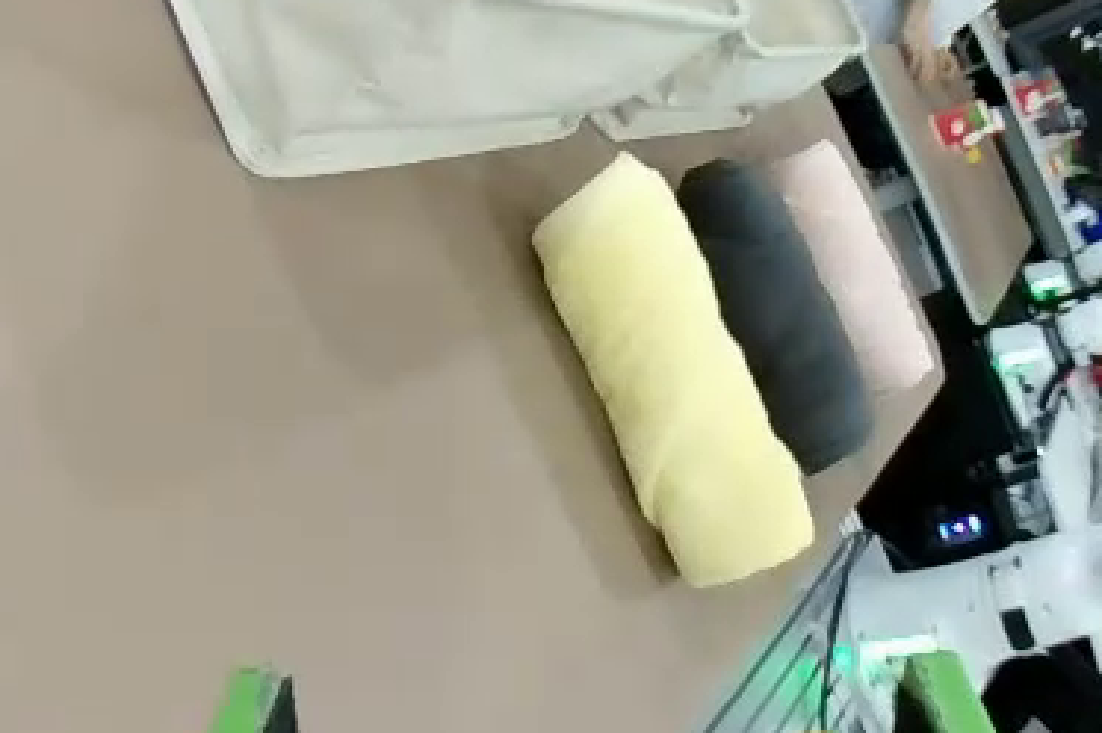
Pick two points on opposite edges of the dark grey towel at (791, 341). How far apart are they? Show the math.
Actual span ≈ 20.5 cm
Edges: (712, 164), (843, 455)
Apparent span = sqrt((843 - 712)^2 + (455 - 164)^2) = 319 px
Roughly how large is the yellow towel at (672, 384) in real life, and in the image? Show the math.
Actual span ≈ 20.8 cm
Edges: (585, 191), (756, 571)
Apparent span = sqrt((756 - 585)^2 + (571 - 191)^2) = 417 px
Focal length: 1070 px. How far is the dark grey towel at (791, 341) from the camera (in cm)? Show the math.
Depth = focal length * actual span / apparent span = 1070 * 20.5 / 319 = 68.8 cm
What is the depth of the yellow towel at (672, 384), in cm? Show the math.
Depth = focal length * actual span / apparent span = 1070 * 20.8 / 417 = 53.4 cm
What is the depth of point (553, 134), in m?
0.610
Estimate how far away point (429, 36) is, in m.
0.369
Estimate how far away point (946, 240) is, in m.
1.891
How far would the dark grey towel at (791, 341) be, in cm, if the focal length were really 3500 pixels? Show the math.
Depth = focal length * actual span / apparent span = 3500 * 20.5 / 319 = 224.9 cm
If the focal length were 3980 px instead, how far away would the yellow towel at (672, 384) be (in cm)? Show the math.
Depth = focal length * actual span / apparent span = 3980 * 20.8 / 417 = 198.5 cm
